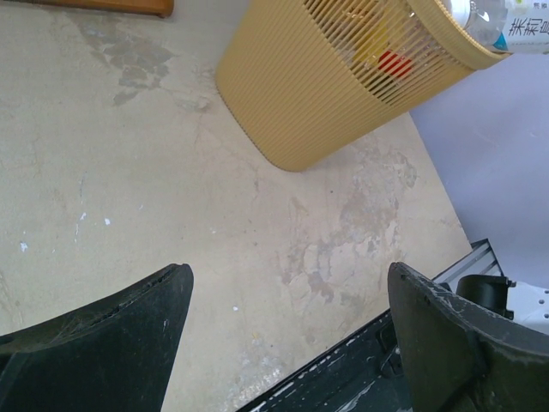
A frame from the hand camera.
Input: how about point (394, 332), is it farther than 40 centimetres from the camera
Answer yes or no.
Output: yes
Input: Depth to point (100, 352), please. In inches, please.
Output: 3.4 inches
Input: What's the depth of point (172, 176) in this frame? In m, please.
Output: 0.443 metres
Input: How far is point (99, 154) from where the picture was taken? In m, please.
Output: 0.410 metres
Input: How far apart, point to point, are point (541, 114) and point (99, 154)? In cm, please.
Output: 70.8 centimetres
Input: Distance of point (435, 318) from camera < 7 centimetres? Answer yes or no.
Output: no
